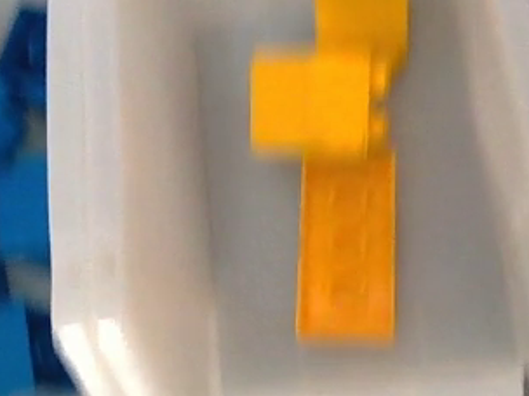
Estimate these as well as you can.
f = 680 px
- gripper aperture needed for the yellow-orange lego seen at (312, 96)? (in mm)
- 38 mm
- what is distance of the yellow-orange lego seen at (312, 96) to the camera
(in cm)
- 21.3 cm
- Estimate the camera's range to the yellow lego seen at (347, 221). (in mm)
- 228 mm
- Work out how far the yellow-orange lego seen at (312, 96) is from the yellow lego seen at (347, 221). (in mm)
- 43 mm
